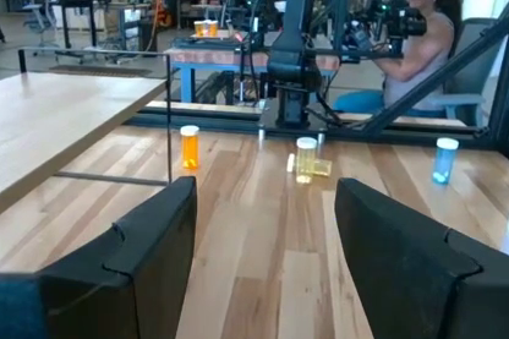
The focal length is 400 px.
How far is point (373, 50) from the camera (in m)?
0.679
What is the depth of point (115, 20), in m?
4.429
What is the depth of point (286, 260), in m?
0.397
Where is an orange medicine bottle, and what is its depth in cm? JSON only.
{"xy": [190, 131], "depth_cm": 58.3}
